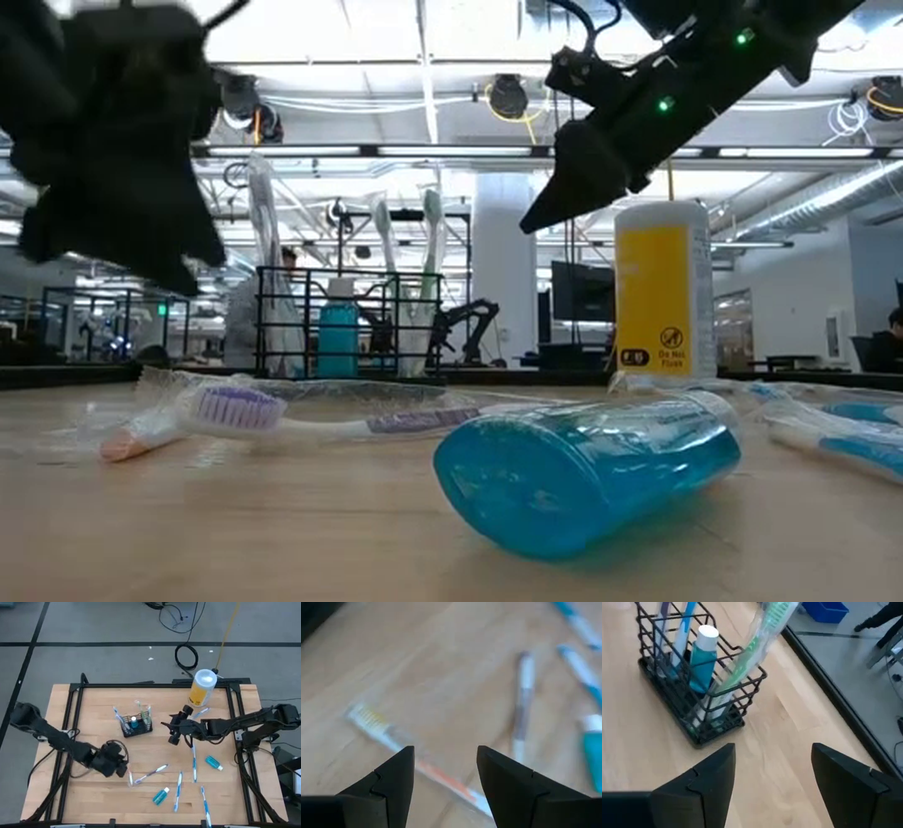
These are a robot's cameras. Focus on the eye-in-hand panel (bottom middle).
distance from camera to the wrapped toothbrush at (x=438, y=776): 17 centimetres
